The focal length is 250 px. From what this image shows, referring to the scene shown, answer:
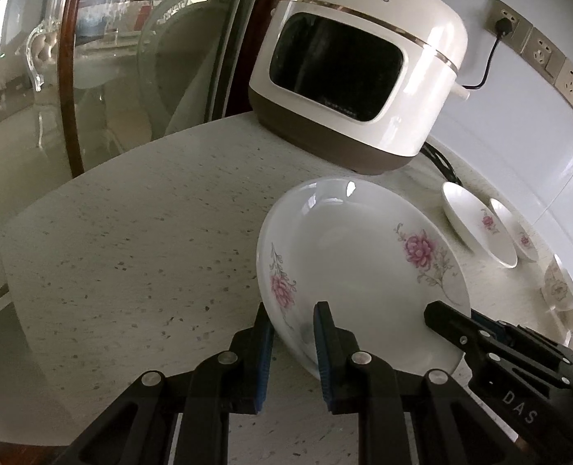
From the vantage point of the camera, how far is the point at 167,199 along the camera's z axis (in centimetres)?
16.7

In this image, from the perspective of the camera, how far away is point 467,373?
134 mm

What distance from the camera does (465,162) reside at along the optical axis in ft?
1.39

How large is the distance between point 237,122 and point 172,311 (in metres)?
0.22

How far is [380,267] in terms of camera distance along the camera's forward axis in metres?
0.17

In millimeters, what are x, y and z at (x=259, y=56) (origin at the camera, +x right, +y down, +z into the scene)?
(-29, -182, 217)

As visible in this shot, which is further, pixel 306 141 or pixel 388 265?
pixel 306 141

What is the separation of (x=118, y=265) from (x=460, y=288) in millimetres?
221

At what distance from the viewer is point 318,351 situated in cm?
8.9

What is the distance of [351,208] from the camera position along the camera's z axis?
7.37 inches

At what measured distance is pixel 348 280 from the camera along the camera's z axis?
16.3 centimetres

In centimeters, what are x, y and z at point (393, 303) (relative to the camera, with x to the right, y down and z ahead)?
(7.2, 4.7, 15.6)

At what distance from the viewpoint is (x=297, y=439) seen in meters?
0.10

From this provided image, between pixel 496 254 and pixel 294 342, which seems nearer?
pixel 294 342

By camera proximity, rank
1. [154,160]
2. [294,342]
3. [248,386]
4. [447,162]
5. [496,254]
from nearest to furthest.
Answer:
1. [248,386]
2. [294,342]
3. [154,160]
4. [496,254]
5. [447,162]

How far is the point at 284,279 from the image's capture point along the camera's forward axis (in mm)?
136

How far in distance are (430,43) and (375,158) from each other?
131mm

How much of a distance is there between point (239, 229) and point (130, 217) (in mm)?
76

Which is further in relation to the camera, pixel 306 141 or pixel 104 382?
pixel 306 141

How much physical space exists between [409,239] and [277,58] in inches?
7.72

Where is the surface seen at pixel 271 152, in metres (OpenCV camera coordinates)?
(-0.015, -0.079, 0.243)

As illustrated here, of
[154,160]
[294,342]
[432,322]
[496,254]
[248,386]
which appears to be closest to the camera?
[248,386]

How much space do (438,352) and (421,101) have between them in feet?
0.69
